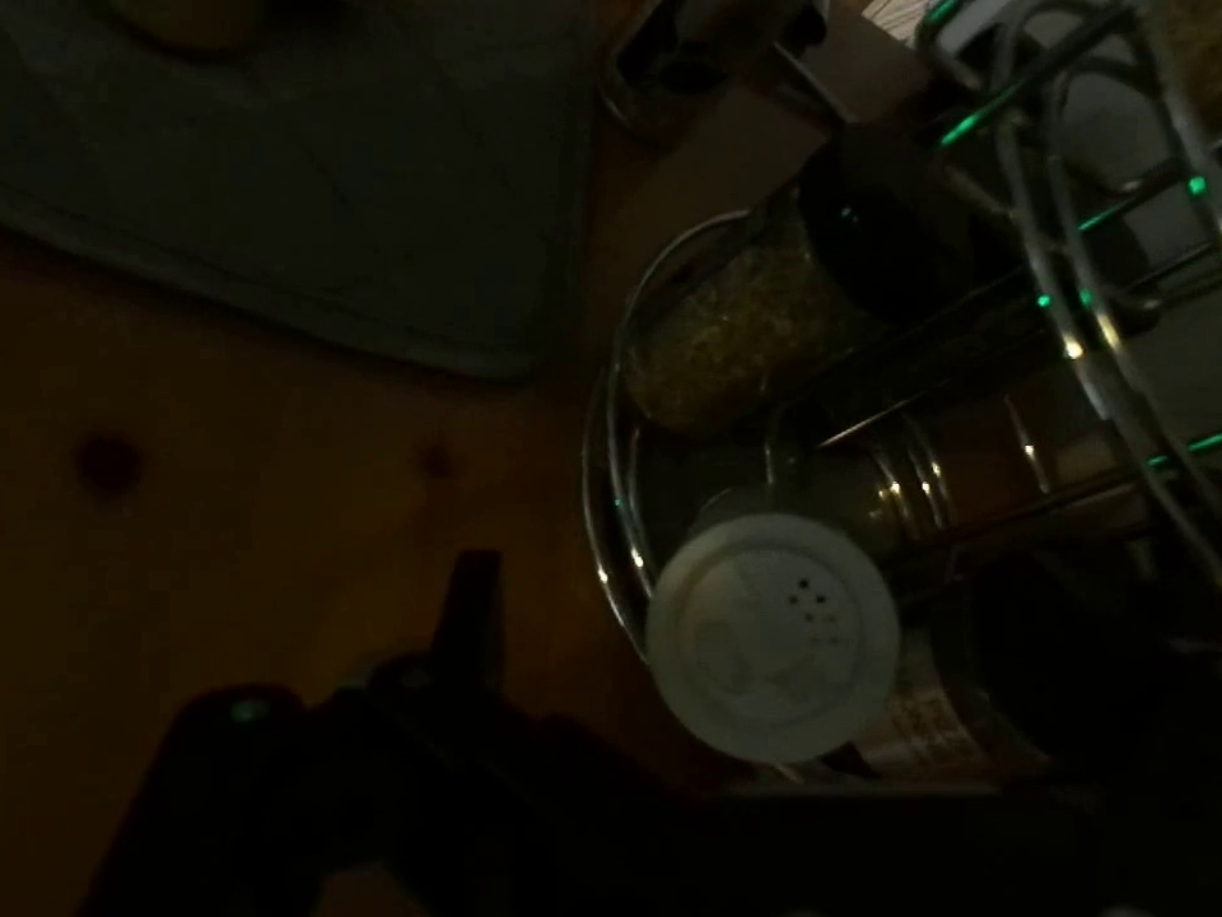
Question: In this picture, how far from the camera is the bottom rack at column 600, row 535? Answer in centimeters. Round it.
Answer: 24 centimeters

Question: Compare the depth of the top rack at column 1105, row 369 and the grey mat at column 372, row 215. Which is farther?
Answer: the grey mat

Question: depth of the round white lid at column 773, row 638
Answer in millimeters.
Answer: 174 millimeters

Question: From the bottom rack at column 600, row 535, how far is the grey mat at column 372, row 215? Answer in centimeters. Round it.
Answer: 11 centimeters

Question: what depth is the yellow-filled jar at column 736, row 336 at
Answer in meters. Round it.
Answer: 0.22 meters

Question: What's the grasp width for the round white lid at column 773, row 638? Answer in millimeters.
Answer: 47 millimeters

